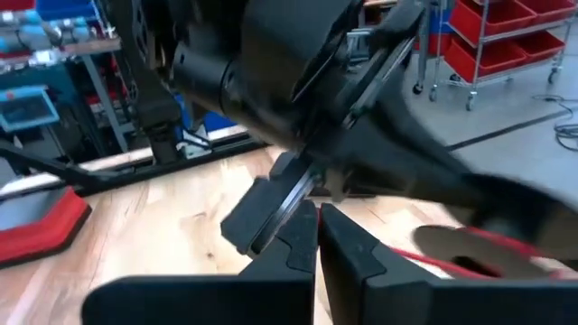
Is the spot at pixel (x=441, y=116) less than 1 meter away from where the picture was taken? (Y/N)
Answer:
N
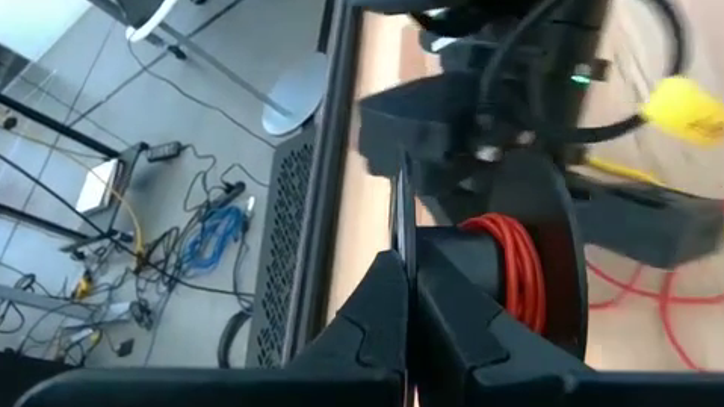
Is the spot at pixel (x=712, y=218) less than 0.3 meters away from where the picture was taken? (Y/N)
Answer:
Y
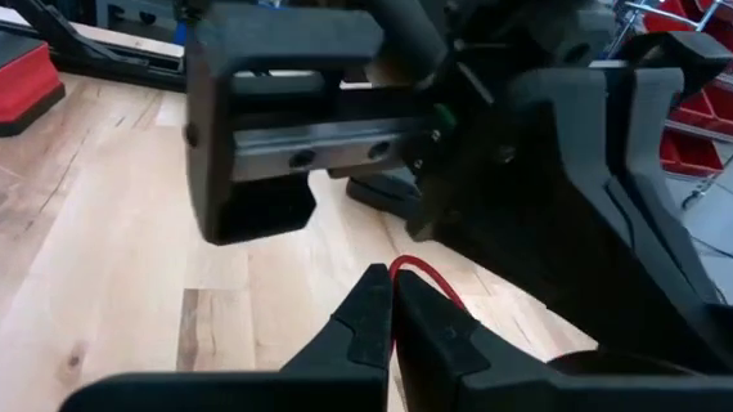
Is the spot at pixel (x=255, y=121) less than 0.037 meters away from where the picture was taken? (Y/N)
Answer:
N
